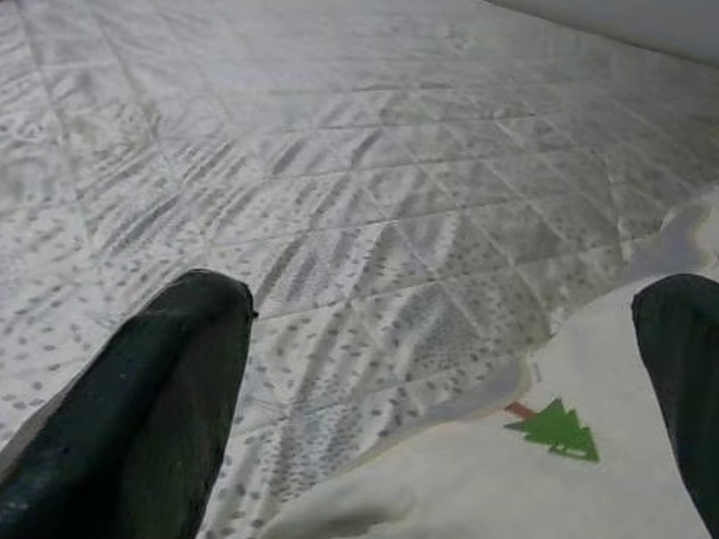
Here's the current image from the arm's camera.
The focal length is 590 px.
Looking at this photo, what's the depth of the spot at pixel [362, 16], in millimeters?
approx. 1051 mm

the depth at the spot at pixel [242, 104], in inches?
approx. 30.2 in

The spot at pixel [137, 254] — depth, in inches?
approx. 21.5 in

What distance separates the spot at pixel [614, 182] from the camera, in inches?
approx. 30.3 in

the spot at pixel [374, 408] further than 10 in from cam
yes

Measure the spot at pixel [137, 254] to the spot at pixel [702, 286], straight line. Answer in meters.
approx. 0.522 m

